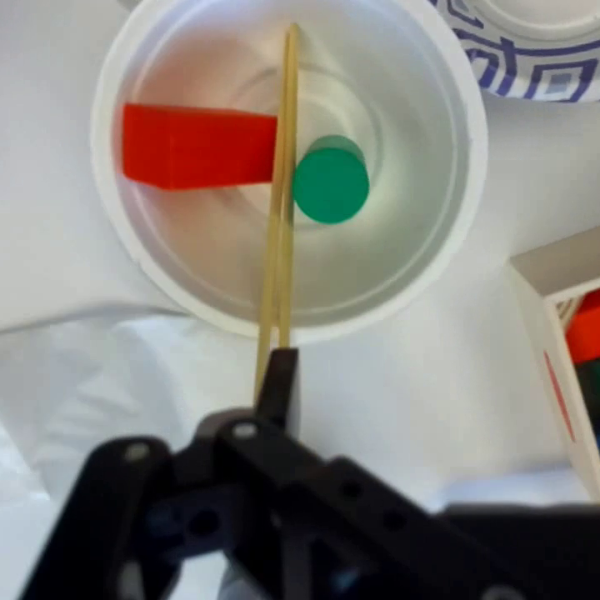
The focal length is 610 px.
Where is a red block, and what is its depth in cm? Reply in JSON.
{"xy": [198, 147], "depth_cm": 23.6}
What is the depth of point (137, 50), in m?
0.227
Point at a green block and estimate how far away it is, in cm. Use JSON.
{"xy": [331, 184], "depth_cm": 25.4}
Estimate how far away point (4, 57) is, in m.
0.275
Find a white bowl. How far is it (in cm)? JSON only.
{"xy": [473, 157], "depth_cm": 24.2}
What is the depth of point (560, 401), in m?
0.292
